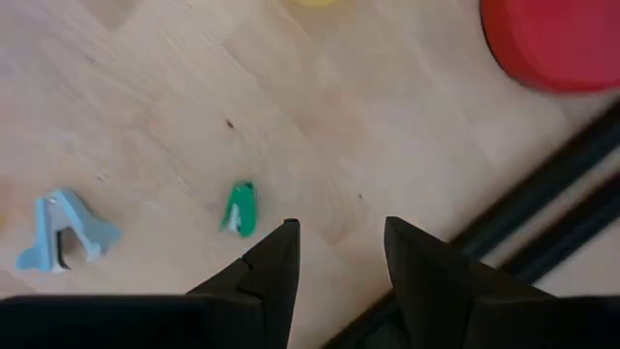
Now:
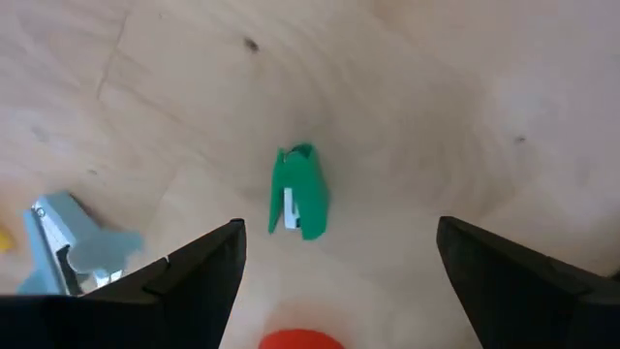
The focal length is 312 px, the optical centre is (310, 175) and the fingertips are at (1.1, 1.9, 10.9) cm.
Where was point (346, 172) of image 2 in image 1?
[269, 201]
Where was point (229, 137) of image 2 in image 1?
[203, 170]
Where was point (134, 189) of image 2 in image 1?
[127, 194]
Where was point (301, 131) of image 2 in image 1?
[248, 175]
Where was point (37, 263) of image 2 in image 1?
[38, 237]
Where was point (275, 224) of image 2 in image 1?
[224, 227]
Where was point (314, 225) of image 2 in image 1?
[247, 230]
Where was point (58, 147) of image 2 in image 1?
[79, 159]
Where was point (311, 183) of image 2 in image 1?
[250, 204]
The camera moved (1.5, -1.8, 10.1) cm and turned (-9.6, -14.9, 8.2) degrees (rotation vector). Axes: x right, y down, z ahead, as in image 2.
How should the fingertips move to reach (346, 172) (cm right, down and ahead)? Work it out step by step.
Same point in image 1: (269, 201)
Lens distortion: small, but the shift is too small to rely on once the turn is undone
Estimated depth ≈ 13.3 cm
Right of the camera = (x - centre x) × depth / focal length = (346 - 310) × 13.3 / 312 = 1.5 cm
Down from the camera = (y - centre y) × depth / focal length = (172 - 175) × 13.3 / 312 = -0.1 cm
From the fingertips = (right, down, depth) - fingertips = (1.5, -0.1, 13.3) - (1.1, 1.9, 10.9) = (0.4, -2.0, 2.4) cm
Between the fingers? no
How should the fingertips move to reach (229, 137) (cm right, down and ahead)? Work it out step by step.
Same point in image 1: (203, 170)
Lens distortion: small
Without the rotation = (203, 170) rotated by (9.6, 14.9, -8.2) degrees = (284, 128)
Parallax in x = 284 - 229 = 55 px
Pixels from centre = 284 - 310 = -26 px
Depth = (focal length × move right - pixels from centre × move ahead) / parallax = (312 × 1.5 - (-26) × 10.1) / 55 = (468 - (-262.6)) / 55 = 730.6 / 55 = 13.3 cm
Right of the camera = (x - centre x) × depth / focal length = (229 - 310) × 13.3 / 312 = -3.5 cm
Down from the camera = (y - centre y) × depth / focal length = (137 - 175) × 13.3 / 312 = -1.6 cm
From the fingertips = (right, down, depth) - fingertips = (-3.5, -1.6, 13.3) - (1.1, 1.9, 10.9) = (-4.6, -3.5, 2.4) cm
Between the fingers? no
